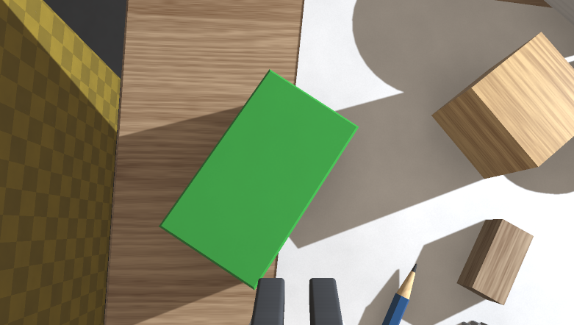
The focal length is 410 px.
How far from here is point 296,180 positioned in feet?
0.71

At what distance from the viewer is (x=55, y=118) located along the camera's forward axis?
70.6 centimetres

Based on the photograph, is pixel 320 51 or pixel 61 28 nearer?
pixel 320 51

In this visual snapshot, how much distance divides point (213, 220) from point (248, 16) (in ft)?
0.51

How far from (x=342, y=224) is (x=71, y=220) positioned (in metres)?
0.67

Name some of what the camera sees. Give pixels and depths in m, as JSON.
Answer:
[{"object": "block", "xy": [259, 179], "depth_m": 0.217}, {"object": "pencil", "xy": [397, 309], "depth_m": 0.253}]

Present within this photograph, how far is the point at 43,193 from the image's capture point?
2.201 feet

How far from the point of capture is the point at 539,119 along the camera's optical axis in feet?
0.74

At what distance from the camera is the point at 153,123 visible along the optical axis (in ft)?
0.90

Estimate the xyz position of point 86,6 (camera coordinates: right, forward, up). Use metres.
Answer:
(-0.503, 1.035, 0.392)

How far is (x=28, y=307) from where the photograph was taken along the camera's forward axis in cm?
63.1

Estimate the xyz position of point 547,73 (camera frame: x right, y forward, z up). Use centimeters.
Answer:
(15.1, 23.2, 5.1)

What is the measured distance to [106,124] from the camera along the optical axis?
3.044ft

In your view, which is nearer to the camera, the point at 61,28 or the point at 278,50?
the point at 278,50

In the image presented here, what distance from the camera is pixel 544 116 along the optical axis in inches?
8.96

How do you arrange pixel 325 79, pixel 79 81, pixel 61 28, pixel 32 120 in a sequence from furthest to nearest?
1. pixel 79 81
2. pixel 61 28
3. pixel 32 120
4. pixel 325 79

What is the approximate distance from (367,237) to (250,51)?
0.15 m

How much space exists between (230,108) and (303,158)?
8.4 centimetres
